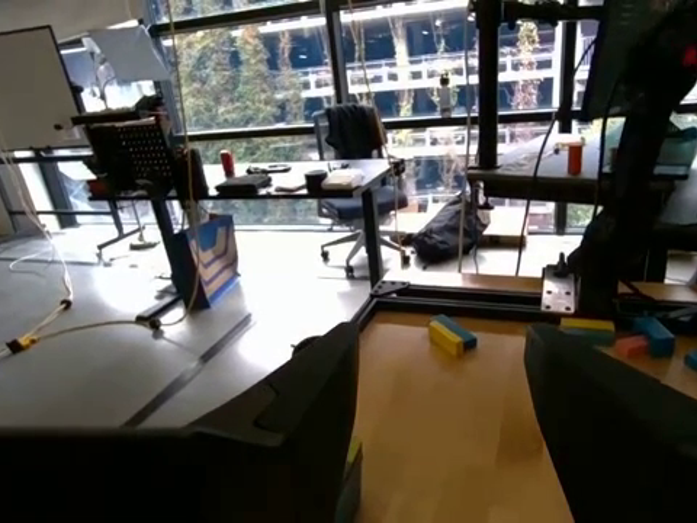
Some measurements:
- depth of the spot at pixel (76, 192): 4.406 m
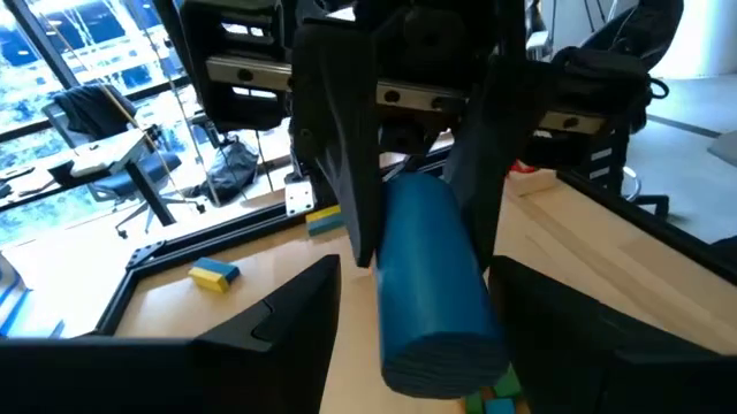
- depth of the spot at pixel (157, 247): 0.680 m
